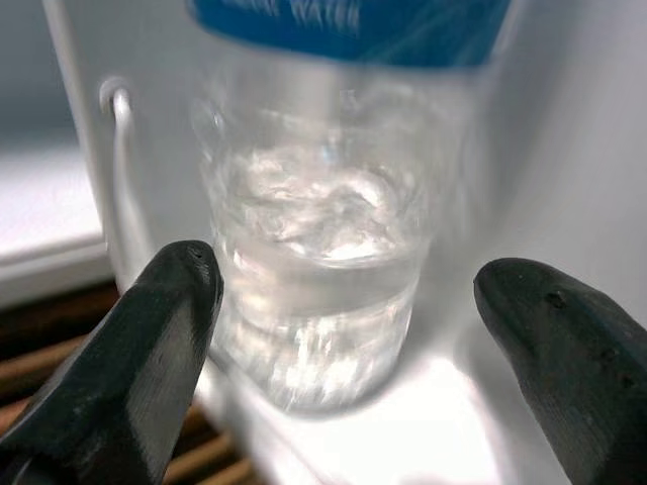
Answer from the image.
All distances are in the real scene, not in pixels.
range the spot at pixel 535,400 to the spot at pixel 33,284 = 23.9 centimetres
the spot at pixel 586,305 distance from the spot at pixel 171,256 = 7.9 centimetres
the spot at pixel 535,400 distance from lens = 7.9 centimetres
